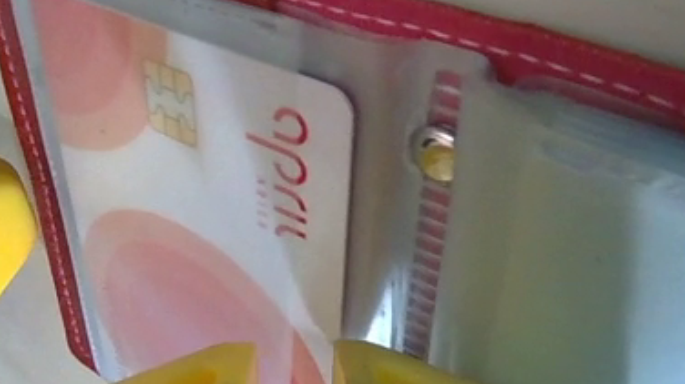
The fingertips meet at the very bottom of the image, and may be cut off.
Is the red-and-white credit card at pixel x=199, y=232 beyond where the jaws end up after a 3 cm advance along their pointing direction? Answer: No
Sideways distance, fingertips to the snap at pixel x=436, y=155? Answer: About 1.4 cm to the right, I think.
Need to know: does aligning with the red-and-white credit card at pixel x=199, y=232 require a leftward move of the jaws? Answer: Yes
